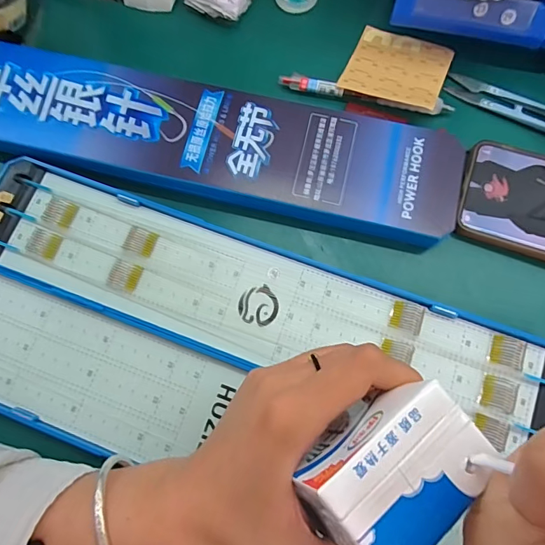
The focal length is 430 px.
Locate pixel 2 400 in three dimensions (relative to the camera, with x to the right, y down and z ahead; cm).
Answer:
(-19.0, 9.0, 29.4)

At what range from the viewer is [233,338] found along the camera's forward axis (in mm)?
308

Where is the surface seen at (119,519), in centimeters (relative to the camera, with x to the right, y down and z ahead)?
(-7.6, 12.3, 21.1)

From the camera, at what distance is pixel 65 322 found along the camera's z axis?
0.310 m

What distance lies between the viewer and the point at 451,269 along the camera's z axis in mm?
330

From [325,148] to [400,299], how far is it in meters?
0.125

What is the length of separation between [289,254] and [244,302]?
5.0 cm

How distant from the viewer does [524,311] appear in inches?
12.68

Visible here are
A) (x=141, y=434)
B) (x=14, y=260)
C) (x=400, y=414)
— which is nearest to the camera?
(x=400, y=414)

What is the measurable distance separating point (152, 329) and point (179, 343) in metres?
0.022

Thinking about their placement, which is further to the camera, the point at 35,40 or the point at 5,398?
the point at 35,40

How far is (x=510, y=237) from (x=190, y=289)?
23.9cm

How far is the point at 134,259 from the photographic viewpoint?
12.67 inches

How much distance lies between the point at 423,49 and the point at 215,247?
0.825 ft

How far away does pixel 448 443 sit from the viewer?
0.539ft

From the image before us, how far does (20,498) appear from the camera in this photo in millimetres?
226

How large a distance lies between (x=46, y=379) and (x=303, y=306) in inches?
7.46

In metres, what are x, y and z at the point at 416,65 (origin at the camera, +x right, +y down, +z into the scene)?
(0.121, -0.176, 0.376)

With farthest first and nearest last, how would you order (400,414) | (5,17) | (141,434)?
(5,17), (141,434), (400,414)

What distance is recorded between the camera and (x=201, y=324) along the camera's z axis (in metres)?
0.311

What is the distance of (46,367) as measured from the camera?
0.986 feet

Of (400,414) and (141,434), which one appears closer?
(400,414)
